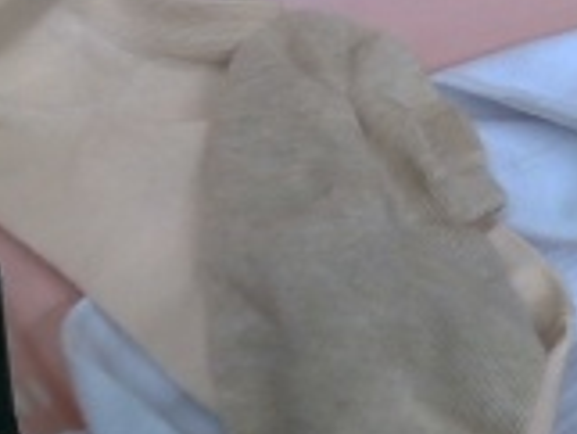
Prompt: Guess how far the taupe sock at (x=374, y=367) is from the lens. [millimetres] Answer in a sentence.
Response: That's 155 mm.

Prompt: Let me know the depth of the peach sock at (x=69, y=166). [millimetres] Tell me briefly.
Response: Estimated at 198 mm.

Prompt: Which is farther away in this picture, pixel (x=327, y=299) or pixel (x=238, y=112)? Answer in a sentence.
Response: Pixel (x=238, y=112) is more distant.

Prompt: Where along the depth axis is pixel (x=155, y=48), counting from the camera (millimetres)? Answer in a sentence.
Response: Its depth is about 205 mm.

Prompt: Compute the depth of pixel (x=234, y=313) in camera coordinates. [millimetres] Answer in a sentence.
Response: It's 175 mm away.

